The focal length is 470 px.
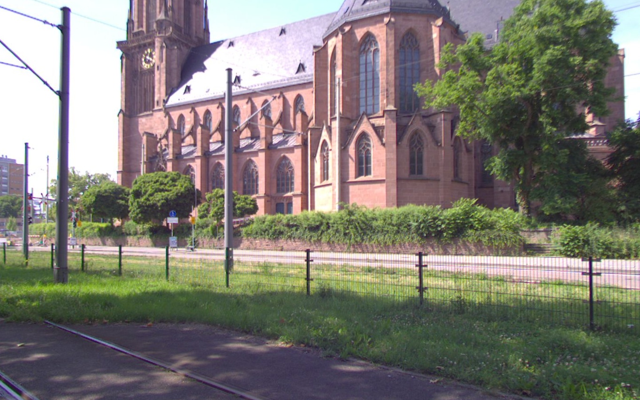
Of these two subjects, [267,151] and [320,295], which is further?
[267,151]

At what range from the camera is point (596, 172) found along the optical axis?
35.0m

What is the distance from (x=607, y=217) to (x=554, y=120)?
693 centimetres

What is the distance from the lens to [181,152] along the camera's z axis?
6795cm

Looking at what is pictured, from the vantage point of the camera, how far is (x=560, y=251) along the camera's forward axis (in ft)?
95.0

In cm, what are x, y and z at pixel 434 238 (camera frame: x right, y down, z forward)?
(741, 244, 3129)

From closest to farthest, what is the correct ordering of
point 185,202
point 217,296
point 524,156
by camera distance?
point 217,296
point 524,156
point 185,202

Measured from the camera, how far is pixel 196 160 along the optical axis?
61.7 m

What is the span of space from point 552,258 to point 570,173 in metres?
6.92

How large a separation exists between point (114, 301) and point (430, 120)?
37.6 metres

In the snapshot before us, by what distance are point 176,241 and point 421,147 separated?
2338 cm

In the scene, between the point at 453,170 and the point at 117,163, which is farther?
the point at 117,163

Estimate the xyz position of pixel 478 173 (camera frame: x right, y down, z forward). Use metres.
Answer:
(15.61, -2.52, 48.25)

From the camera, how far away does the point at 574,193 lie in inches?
1281

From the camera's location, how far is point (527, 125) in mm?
33153

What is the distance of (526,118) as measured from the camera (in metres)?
32.9

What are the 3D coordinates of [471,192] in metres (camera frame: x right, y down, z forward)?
(13.81, -0.64, 44.66)

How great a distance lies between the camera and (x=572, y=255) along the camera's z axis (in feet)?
91.9

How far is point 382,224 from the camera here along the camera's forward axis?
33478 mm

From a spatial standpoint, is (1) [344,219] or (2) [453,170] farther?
(2) [453,170]

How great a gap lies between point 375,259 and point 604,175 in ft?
60.9

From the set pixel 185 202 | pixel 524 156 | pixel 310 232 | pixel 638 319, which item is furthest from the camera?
pixel 185 202

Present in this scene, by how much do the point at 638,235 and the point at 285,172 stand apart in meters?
37.0
